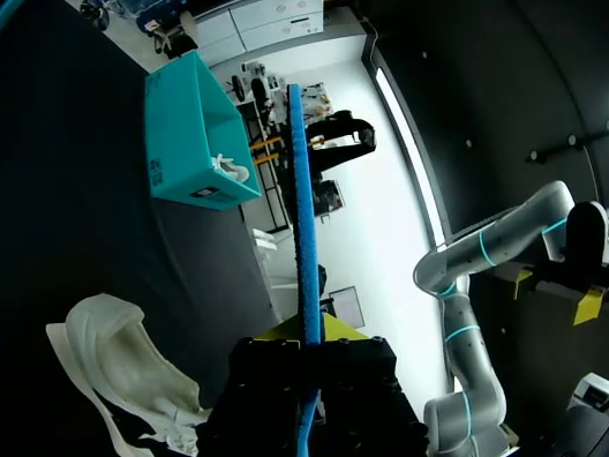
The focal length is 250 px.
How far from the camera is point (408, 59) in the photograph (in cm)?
276.7

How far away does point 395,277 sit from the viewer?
10.464 ft

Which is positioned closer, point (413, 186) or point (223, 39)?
point (223, 39)

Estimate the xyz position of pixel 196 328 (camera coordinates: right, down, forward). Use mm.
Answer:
(-210, 194, 412)

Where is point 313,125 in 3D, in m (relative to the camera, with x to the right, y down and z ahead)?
(0.086, -1.092, 2.422)

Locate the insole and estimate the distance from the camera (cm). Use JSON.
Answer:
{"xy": [303, 204], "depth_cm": 8.1}

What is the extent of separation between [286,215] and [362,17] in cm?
329.6

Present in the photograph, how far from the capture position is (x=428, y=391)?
10.131 feet

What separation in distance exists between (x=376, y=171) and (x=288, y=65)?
2067 millimetres

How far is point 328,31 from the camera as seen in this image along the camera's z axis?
2.66 meters

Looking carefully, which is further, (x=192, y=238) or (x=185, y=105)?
(x=192, y=238)

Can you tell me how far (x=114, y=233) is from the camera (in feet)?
0.90

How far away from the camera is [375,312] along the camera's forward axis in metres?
3.19

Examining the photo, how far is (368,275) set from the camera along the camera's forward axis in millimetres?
3201

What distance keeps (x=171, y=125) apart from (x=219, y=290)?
39.8 centimetres

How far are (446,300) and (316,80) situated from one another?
146.54 inches

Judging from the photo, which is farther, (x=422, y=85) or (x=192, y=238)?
(x=422, y=85)

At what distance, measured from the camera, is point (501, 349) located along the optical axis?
8.470ft
